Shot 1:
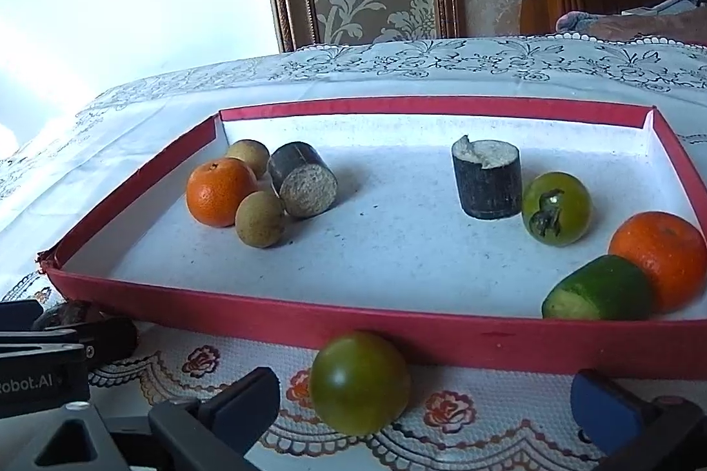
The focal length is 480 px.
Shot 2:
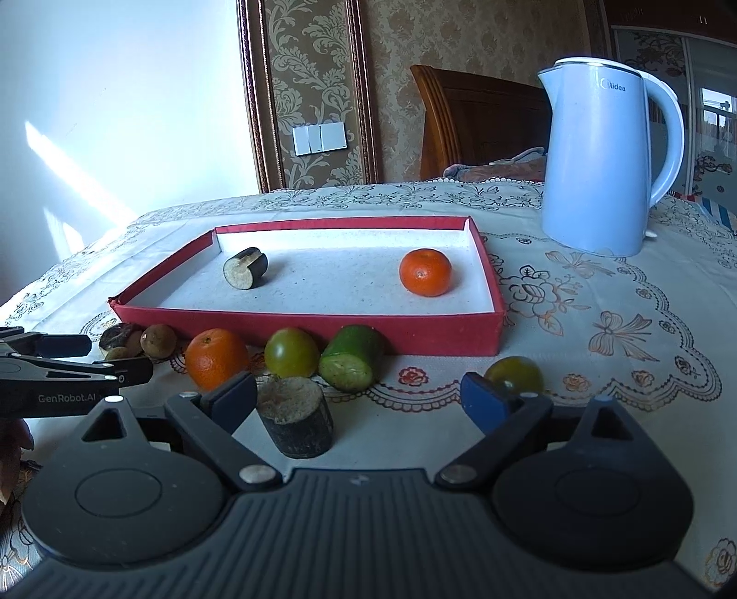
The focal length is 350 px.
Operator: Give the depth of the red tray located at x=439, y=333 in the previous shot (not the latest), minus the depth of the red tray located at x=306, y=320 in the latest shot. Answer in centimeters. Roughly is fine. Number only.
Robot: -6
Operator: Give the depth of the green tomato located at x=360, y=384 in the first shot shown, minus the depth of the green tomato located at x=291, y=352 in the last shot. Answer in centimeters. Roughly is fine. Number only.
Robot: -6
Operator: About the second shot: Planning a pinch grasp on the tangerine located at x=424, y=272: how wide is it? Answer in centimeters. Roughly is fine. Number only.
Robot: 4
